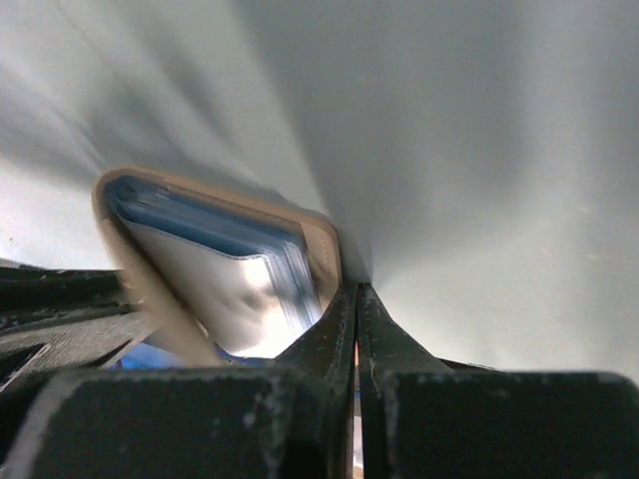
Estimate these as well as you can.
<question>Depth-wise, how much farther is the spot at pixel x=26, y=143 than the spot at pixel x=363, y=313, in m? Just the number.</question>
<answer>0.057</answer>
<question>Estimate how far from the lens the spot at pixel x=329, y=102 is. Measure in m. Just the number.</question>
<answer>0.084</answer>
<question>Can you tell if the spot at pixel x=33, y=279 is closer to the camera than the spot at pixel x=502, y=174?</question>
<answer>No.</answer>
